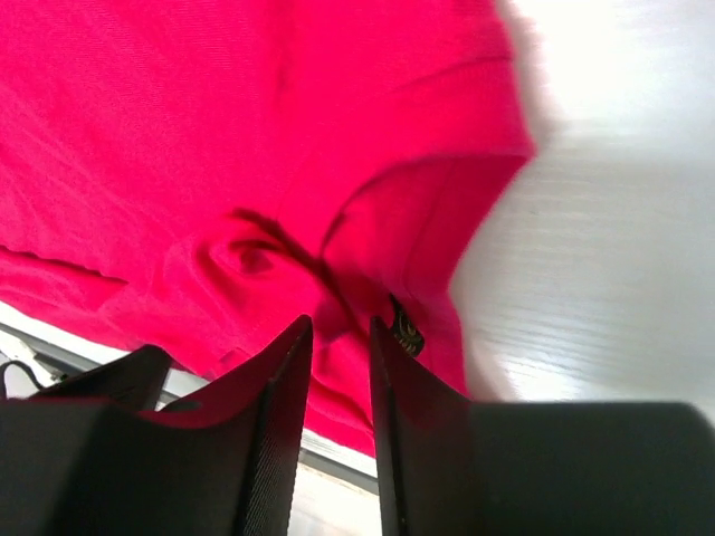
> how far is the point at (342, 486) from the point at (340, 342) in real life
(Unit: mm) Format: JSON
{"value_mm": 225}
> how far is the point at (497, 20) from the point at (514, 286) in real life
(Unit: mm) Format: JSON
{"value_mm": 71}
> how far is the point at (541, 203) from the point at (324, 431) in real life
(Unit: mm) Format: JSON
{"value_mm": 175}
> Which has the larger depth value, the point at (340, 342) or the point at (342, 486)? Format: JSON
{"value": "point at (342, 486)"}
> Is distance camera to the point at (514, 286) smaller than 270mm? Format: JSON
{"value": true}
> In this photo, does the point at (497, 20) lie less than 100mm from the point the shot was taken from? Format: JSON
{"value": true}
